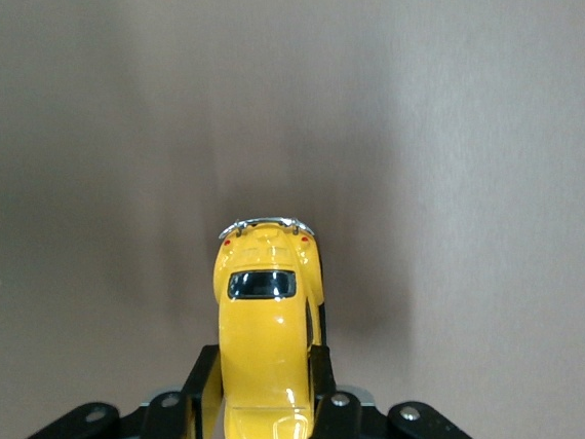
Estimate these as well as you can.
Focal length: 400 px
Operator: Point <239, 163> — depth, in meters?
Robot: about 0.175 m
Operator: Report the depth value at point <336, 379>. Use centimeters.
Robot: about 18.3 cm
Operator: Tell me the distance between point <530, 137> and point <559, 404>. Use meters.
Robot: about 0.113 m
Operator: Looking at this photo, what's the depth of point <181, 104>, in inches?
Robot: about 6.9 in
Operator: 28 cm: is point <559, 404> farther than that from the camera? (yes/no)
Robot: no
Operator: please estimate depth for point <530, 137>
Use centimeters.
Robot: about 15.5 cm
